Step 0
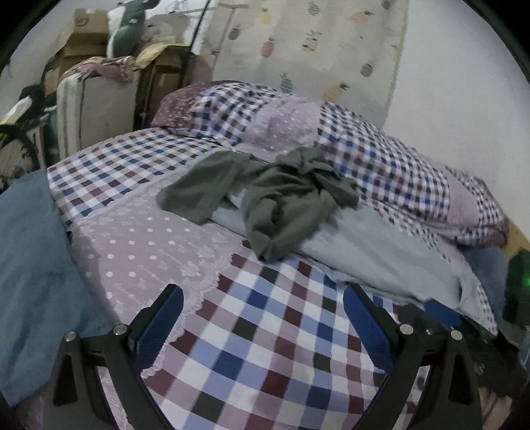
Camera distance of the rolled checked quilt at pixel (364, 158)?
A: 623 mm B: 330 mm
A
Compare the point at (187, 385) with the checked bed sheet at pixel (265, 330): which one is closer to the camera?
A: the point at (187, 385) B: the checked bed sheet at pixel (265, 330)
A
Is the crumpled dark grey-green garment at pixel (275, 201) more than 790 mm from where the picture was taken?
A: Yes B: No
B
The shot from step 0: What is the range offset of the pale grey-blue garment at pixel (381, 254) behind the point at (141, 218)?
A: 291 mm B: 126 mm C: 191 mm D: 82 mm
D
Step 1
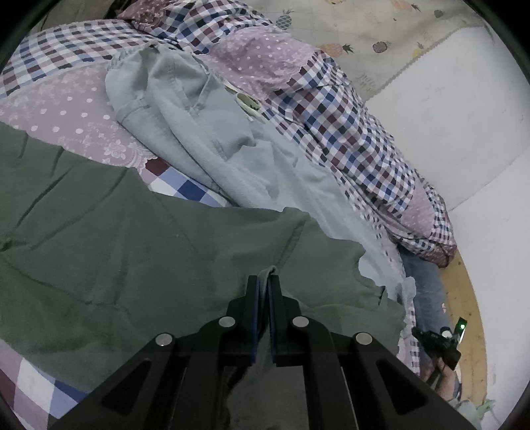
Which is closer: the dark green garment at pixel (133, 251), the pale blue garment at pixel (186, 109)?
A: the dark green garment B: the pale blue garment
A
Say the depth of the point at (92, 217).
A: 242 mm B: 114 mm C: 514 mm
B
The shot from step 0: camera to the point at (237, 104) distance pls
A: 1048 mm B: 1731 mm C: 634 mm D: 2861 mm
C
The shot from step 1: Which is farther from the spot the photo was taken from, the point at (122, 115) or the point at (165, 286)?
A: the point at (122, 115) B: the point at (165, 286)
A
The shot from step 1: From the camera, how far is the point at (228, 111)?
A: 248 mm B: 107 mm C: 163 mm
A
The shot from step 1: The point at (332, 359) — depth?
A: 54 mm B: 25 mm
A
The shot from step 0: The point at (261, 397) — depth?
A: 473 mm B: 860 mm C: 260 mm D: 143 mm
D
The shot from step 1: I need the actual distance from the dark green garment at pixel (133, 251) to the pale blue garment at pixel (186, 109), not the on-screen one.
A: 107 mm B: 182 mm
B
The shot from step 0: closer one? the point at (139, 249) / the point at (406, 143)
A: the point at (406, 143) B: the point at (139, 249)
B
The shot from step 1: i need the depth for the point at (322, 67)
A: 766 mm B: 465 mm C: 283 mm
B
